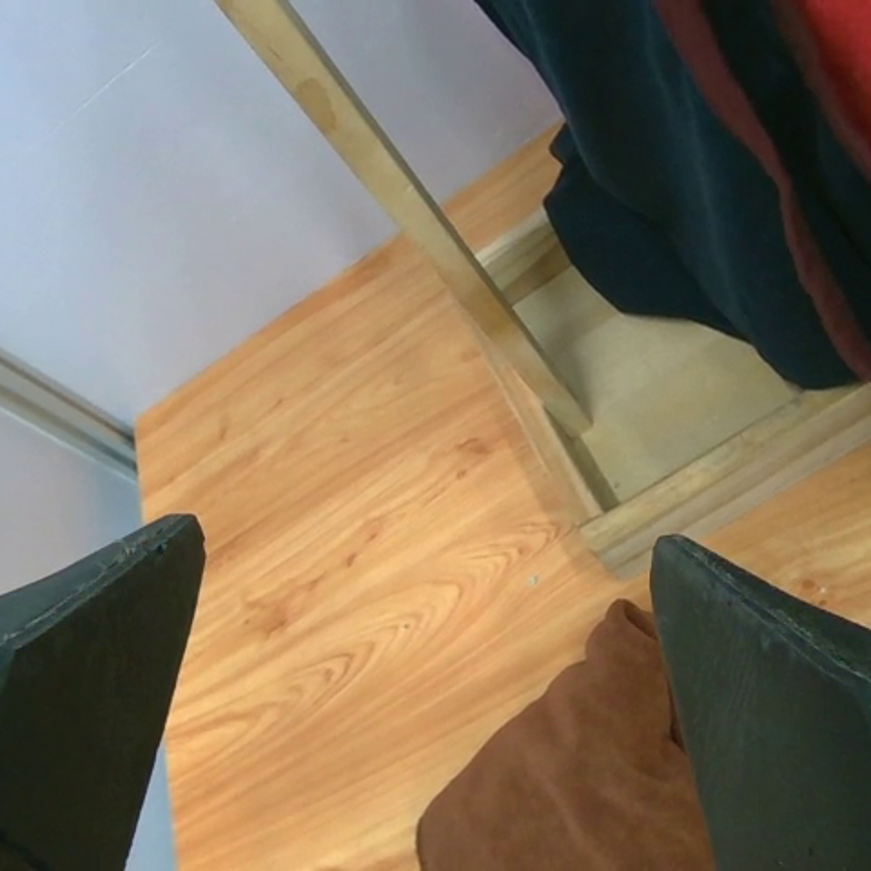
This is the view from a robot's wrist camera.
- is the gripper right of the dark brown cloth @ (x=570, y=799)
Return a boolean.
- False
- Determine if the dark garment @ (x=743, y=240) is positioned left of the end effector. Return a boolean.
- False
- how far do I still have to push forward to be even with the dark garment @ (x=743, y=240)
- Approx. 0.15 m
